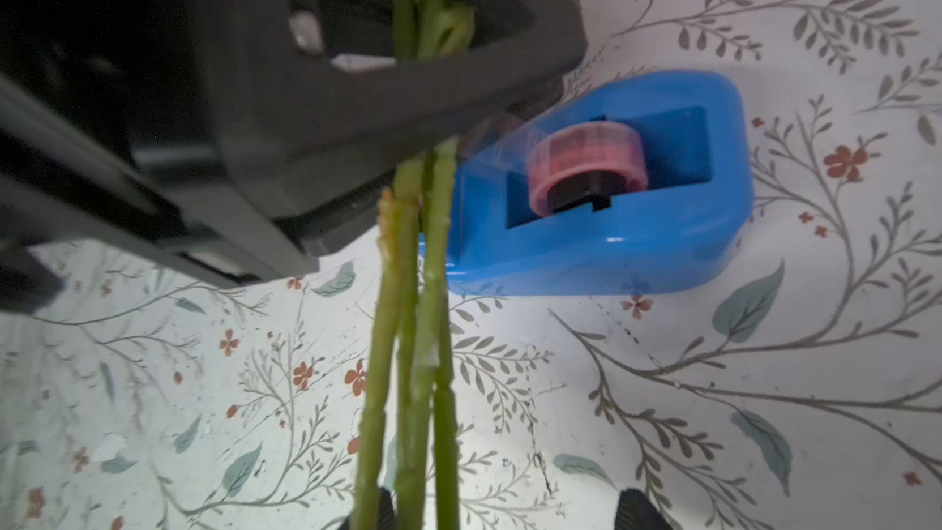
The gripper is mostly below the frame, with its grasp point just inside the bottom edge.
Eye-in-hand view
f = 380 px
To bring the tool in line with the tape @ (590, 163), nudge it right.
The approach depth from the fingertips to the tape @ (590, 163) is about 0.05 metres.
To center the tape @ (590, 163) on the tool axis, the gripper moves 0.02 metres to the right and 0.07 metres up.
